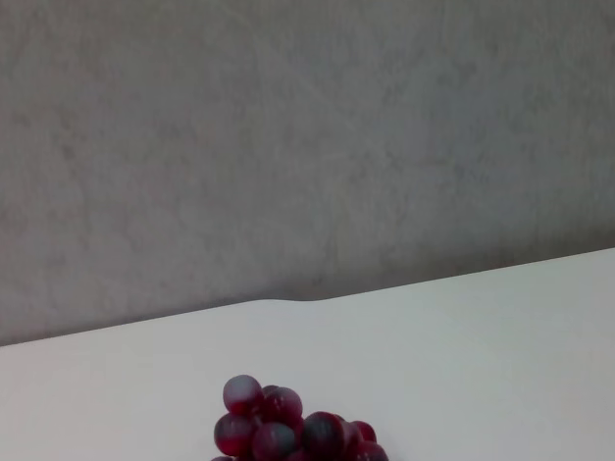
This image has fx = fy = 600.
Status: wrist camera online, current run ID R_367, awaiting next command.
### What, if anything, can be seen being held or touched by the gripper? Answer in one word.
Nothing

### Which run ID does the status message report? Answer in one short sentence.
The current run ID is R_367.

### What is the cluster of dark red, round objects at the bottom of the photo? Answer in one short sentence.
It is a bunch of red grapes.

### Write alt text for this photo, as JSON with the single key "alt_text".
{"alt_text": "A bunch of dark red grapes on a white surface in front of a mottled grey background, partly cut off by the bottom edge."}

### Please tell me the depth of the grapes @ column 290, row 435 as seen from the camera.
23.4 cm

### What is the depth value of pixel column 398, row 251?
52.8 cm

